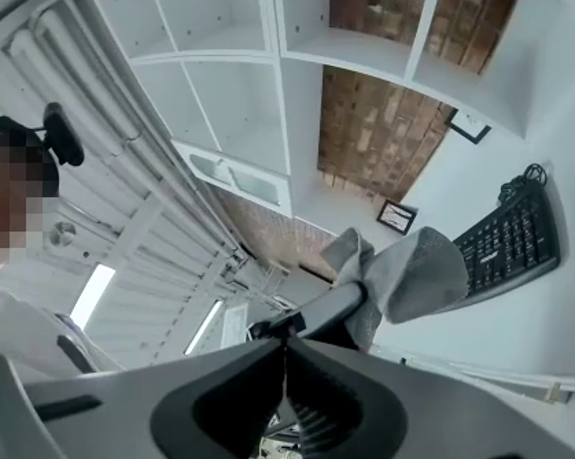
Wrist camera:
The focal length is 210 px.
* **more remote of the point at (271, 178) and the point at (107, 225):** the point at (107, 225)
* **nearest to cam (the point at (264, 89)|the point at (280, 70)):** the point at (280, 70)
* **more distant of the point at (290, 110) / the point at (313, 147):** the point at (313, 147)
